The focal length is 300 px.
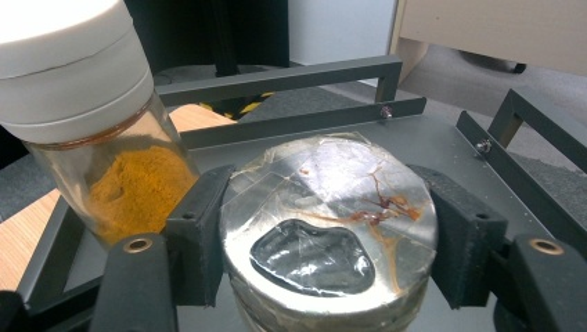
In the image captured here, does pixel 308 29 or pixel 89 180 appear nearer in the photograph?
pixel 89 180

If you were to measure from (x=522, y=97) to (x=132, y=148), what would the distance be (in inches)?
9.54

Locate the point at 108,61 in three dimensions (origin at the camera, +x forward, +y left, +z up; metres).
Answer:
(0.098, 0.060, 0.034)

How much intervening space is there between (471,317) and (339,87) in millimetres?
1751

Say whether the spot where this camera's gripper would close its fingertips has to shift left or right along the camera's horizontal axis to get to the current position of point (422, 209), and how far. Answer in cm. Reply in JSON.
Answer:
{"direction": "right", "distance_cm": 2.4}

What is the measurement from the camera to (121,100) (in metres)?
0.11

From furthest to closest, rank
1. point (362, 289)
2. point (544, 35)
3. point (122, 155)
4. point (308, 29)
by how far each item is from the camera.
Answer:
1. point (308, 29)
2. point (544, 35)
3. point (122, 155)
4. point (362, 289)

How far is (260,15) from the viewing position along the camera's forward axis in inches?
65.72

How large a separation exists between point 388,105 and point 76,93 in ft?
0.79

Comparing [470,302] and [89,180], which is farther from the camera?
[89,180]

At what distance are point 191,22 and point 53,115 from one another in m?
1.82

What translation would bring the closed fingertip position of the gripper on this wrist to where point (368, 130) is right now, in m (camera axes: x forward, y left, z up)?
(0.160, -0.060, 0.039)

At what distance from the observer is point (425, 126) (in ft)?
0.90

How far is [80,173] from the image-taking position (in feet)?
0.38

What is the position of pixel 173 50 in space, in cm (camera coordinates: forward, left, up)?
(168.0, 66.8, 64.8)

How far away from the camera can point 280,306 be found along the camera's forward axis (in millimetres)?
60

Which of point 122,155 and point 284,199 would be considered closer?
point 284,199

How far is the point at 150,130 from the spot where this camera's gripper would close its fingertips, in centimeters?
7.0

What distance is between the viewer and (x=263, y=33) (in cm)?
174.3

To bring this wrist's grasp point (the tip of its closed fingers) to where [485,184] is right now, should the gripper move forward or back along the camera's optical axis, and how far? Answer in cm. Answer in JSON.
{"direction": "forward", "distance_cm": 11.5}

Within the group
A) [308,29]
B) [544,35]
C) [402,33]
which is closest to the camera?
[544,35]

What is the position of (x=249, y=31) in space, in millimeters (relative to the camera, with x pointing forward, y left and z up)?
(1702, 245, 766)

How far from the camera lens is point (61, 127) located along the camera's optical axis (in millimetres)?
100

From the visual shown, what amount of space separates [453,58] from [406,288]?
2.21 m

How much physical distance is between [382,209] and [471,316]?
13.0cm

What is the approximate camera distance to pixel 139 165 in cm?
12.2

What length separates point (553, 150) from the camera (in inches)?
52.20
